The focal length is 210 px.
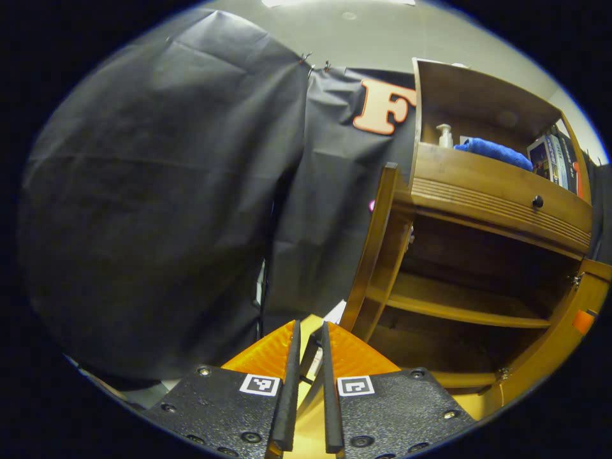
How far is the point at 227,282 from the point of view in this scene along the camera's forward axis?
0.60 m

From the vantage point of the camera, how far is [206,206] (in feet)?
1.46

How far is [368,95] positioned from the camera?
26.74 inches

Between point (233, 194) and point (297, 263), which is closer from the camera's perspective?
point (233, 194)

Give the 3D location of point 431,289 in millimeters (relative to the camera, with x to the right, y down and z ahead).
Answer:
(351, 190, 470)

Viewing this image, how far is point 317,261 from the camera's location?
771mm

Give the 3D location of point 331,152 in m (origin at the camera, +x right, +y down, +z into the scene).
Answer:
(0.093, -0.327, 0.703)

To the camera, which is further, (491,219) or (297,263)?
(297,263)

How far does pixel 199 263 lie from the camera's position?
0.48 meters

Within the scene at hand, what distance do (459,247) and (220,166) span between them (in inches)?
30.40

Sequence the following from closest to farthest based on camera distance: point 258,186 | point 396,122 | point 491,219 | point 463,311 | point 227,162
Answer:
point 491,219, point 463,311, point 227,162, point 258,186, point 396,122

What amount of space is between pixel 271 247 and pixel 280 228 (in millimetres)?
81

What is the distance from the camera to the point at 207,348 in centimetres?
57.0

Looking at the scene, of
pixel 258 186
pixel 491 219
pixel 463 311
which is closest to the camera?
pixel 491 219

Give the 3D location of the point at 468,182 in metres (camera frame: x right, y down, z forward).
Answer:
(0.309, -0.106, 0.288)

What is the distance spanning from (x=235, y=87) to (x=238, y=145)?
21.0 centimetres

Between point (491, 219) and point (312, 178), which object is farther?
point (312, 178)

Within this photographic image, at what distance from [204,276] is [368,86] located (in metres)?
1.05

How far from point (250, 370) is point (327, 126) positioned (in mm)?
829

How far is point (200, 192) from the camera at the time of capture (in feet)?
1.39

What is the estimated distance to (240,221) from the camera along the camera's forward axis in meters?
0.54

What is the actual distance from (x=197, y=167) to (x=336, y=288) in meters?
0.71

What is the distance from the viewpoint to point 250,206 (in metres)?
0.55
